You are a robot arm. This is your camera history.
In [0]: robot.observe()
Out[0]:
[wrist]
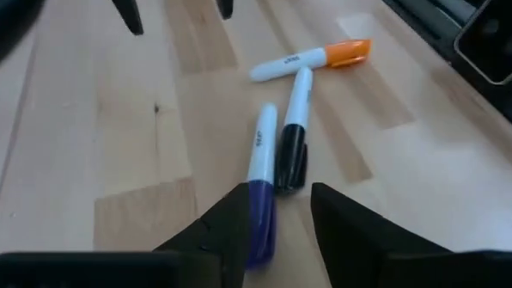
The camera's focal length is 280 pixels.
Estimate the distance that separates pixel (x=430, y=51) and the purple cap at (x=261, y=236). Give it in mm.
about 185mm
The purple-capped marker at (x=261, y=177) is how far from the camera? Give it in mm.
about 126mm
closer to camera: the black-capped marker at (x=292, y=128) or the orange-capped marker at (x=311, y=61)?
the black-capped marker
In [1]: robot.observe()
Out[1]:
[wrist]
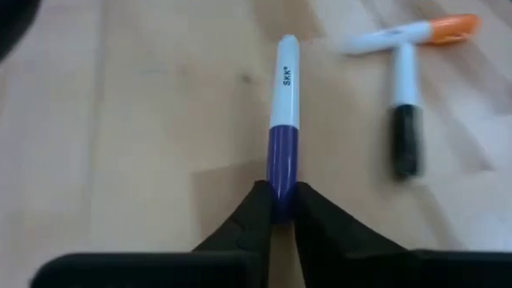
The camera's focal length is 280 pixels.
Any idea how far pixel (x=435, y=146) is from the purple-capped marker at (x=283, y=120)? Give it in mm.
about 67mm
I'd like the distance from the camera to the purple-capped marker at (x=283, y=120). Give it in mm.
about 108mm
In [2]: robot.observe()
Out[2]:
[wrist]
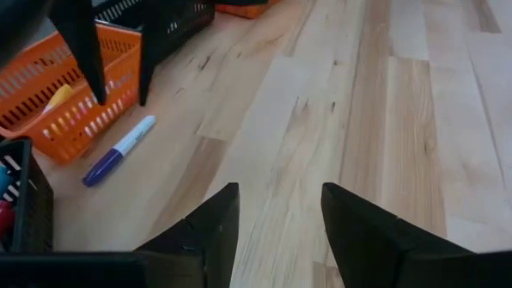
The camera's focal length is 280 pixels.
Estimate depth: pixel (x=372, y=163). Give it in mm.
about 230mm
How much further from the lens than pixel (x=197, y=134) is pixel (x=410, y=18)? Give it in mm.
about 119mm
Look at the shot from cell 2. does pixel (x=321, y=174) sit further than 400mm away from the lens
no
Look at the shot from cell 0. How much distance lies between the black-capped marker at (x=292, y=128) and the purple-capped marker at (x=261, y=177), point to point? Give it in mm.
about 33mm
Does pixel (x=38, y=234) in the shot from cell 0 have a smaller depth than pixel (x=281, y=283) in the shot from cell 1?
no
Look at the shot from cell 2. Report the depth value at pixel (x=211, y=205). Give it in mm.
about 83mm
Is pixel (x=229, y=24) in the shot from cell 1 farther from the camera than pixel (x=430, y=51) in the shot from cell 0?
no
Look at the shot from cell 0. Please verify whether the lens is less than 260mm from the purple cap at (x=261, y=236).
yes
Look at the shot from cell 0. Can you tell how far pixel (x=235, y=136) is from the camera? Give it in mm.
about 152mm
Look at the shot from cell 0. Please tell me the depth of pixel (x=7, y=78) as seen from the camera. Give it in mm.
about 176mm
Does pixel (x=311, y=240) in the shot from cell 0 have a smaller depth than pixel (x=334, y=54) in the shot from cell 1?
yes
